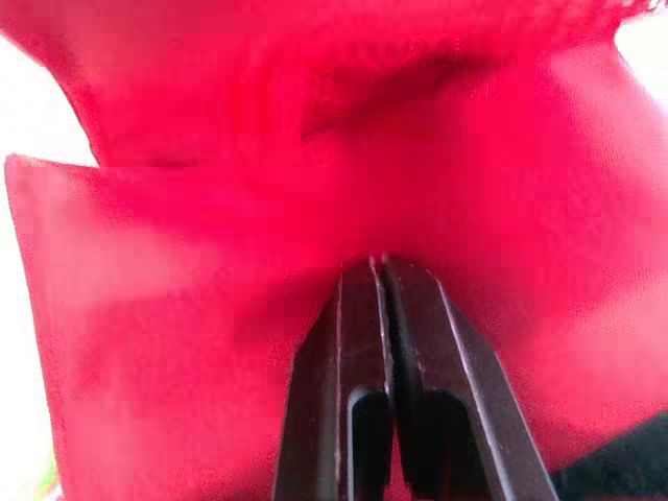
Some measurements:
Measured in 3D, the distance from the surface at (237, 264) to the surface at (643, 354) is 8.9 cm.
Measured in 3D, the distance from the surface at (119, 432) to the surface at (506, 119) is 11.4 cm.
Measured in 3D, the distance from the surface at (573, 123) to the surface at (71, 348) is 13.1 cm.
